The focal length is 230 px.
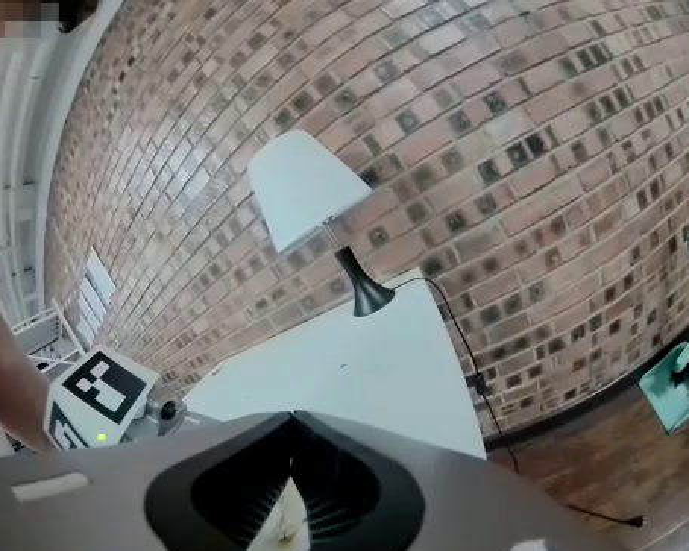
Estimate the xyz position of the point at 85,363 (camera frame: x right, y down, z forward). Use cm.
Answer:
(-18.5, 6.1, 9.2)

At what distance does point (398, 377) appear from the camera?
9.50 inches

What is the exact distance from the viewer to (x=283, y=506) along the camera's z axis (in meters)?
0.14

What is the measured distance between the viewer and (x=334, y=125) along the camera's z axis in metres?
0.49

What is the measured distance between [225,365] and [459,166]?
89.8 cm

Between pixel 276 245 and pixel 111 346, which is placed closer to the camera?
pixel 276 245

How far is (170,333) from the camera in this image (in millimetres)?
808

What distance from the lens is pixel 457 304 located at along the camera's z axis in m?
0.56

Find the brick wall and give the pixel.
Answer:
(489, 114)

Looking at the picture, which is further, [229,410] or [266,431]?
[229,410]

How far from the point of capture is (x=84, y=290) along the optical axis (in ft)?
3.00

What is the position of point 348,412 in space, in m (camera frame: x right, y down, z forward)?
(0.009, 0.147, 0.225)

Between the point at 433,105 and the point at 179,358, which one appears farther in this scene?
the point at 179,358

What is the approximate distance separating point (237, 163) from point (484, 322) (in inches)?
30.24

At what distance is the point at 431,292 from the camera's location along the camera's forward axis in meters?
0.56

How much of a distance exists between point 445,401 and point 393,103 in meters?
0.56

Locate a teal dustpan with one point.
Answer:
(683, 380)

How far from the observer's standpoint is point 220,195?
583 millimetres

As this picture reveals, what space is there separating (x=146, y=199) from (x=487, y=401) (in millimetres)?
1348
